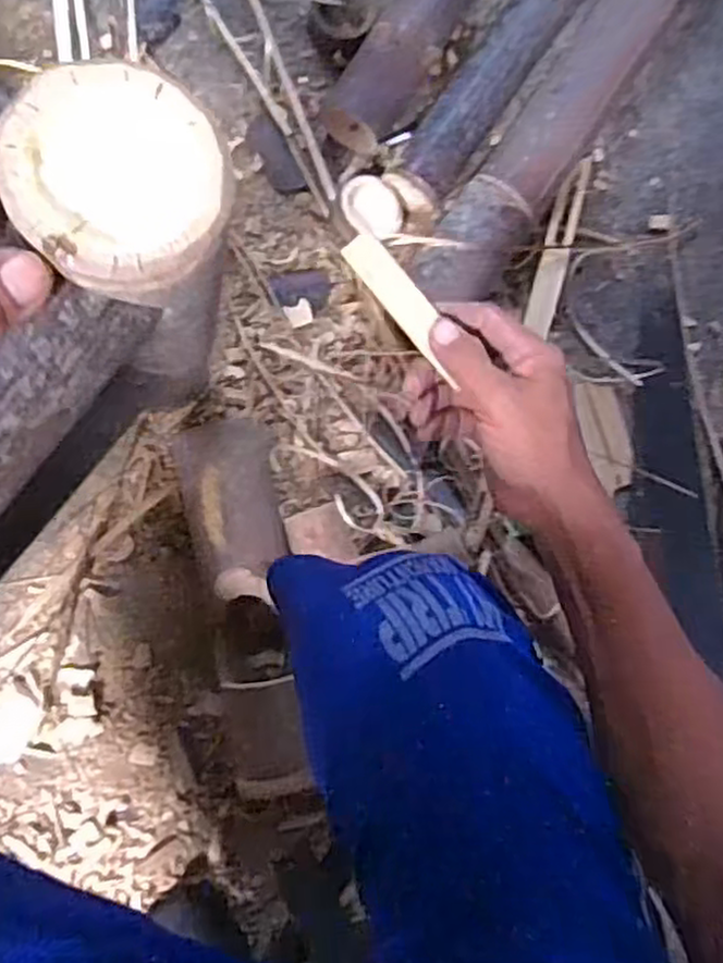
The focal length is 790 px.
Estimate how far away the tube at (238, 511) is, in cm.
67.2
